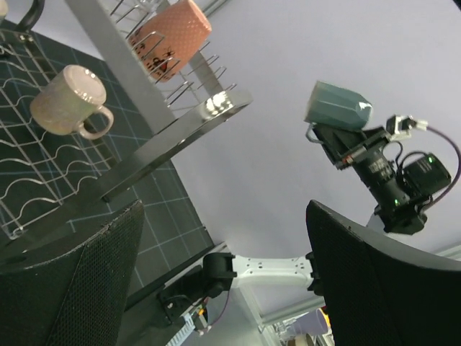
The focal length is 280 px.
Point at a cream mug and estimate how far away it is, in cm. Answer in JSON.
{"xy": [75, 95], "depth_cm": 49.5}
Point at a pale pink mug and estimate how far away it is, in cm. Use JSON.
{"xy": [171, 36], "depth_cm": 32.0}
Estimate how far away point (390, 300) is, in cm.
7.4
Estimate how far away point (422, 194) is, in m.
0.480
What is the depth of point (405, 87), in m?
0.780
